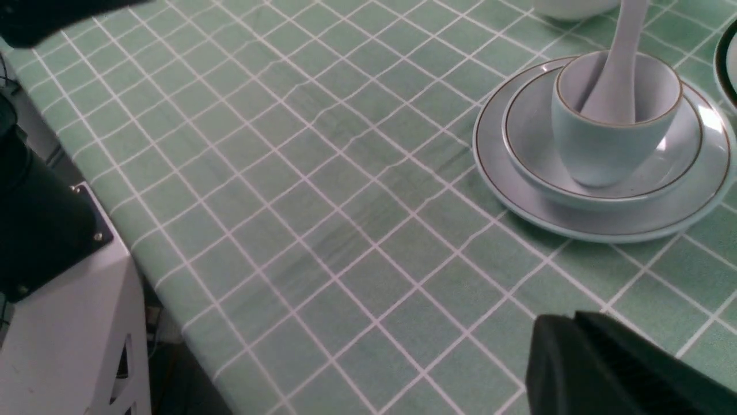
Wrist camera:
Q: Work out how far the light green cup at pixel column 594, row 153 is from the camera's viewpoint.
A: About 33.1 cm from the camera.
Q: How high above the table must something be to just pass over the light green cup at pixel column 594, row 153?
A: Its top is 9.3 cm up.
